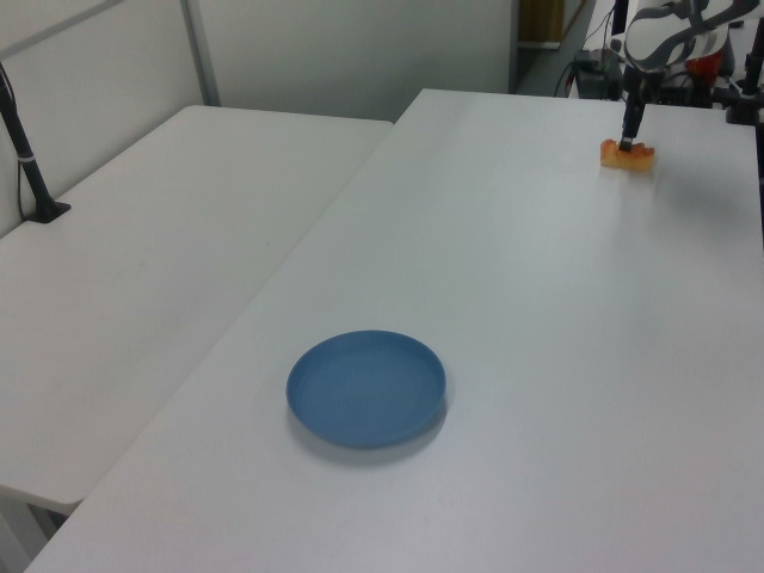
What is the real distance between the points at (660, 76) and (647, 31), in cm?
20.2
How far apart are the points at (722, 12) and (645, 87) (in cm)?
30.3
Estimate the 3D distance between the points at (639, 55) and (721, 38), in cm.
14.9
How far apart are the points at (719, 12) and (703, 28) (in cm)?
3.4
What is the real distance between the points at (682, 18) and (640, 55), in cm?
9.5
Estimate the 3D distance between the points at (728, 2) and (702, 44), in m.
0.16
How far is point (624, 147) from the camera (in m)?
1.47
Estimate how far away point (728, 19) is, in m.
1.10
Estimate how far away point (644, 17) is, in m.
1.22
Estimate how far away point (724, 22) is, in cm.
110.8
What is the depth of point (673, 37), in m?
1.18
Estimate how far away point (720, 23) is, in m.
1.11
